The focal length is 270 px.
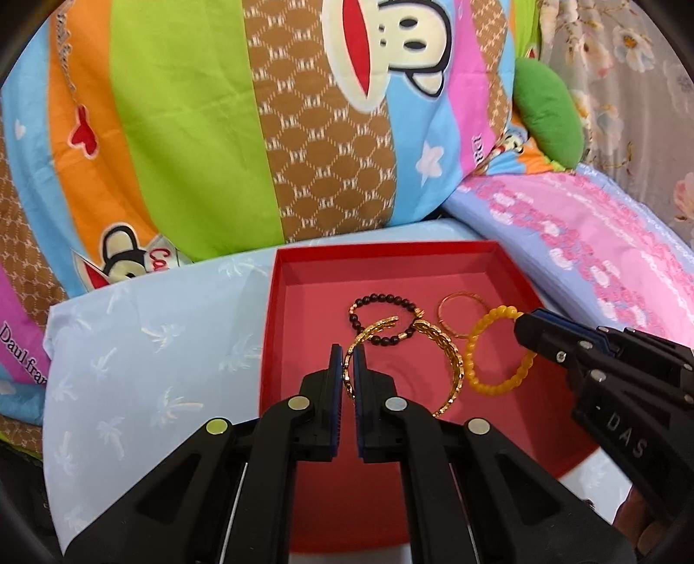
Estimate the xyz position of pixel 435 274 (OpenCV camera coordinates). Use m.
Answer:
(0.098, -0.008, 0.286)

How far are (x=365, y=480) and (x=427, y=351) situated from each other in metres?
0.12

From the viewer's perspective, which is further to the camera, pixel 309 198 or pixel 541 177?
pixel 541 177

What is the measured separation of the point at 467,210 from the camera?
1.114ft

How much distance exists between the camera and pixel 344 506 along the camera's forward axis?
13.1 cm

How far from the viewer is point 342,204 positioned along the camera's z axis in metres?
0.29

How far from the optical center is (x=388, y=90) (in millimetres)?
241

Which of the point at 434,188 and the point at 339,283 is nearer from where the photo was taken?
the point at 339,283

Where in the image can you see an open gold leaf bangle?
[456, 363]

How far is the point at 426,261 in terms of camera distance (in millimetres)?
272

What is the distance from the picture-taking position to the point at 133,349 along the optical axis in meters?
0.21

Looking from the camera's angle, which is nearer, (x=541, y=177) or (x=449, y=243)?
(x=449, y=243)

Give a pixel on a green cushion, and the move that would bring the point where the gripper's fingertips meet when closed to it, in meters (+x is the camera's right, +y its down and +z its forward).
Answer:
(547,117), offset (0.518, -0.459, 0.313)

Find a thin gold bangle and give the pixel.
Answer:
[460, 300]

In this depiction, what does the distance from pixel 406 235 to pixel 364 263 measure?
100mm

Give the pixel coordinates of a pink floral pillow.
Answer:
[607, 247]

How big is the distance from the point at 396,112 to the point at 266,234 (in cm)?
20.6

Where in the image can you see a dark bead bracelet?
(378,304)

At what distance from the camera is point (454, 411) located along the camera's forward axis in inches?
7.11

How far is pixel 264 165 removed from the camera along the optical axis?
9.65 inches

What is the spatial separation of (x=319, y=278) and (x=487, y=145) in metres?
0.37

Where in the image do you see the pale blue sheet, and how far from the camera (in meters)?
[143,360], 0.204 meters

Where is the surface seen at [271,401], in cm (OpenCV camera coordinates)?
(-5.0, 8.0, 16.0)
